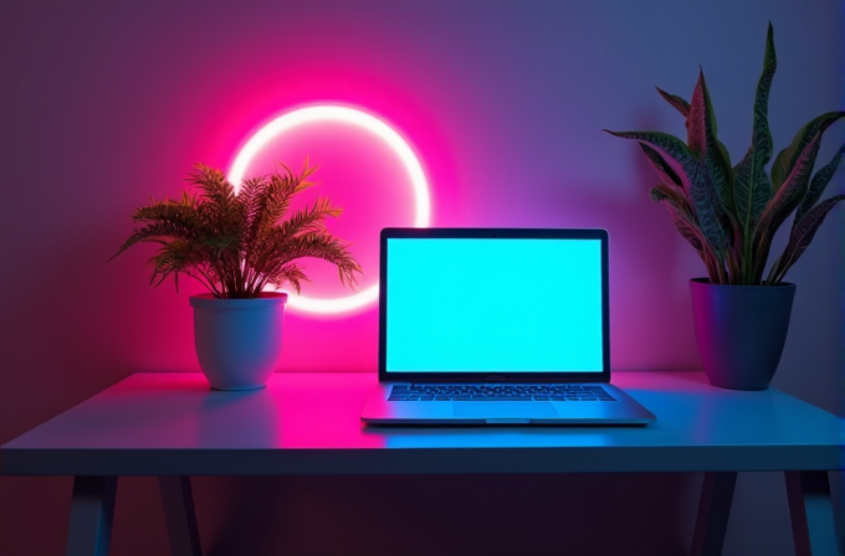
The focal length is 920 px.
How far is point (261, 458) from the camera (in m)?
1.01
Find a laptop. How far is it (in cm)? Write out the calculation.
Pixel: (495, 328)
Edges: (380, 313), (609, 345)
Span in the image = √((609 - 380)² + (345 - 313)²) = 231 px
Actual span ≈ 32.1 cm
Distance = focal length · actual span / span in the image = 920 · 32.1 / 231 = 127.8 cm
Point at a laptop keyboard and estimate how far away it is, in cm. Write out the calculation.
Pixel: (500, 394)
Edges: (390, 394), (614, 399)
Span in the image = √((614 - 390)² + (399 - 394)²) = 224 px
Actual span ≈ 29.1 cm
Distance = focal length · actual span / span in the image = 920 · 29.1 / 224 = 119.5 cm
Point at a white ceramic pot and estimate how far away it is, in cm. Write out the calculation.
Pixel: (239, 339)
Edges: (226, 389), (247, 299)
Span in the image = √((247 - 226)² + (389 - 299)²) = 92 px
Actual span ≈ 12.2 cm
Distance = focal length · actual span / span in the image = 920 · 12.2 / 92 = 122.0 cm
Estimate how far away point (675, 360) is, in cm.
139.6
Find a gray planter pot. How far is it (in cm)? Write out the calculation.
Pixel: (741, 331)
Edges: (738, 286), (743, 389)
Span in the image = √((743 - 738)² + (389 - 286)²) = 103 px
Actual span ≈ 13.9 cm
Distance = focal length · actual span / span in the image = 920 · 13.9 / 103 = 124.2 cm
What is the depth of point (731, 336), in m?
1.23
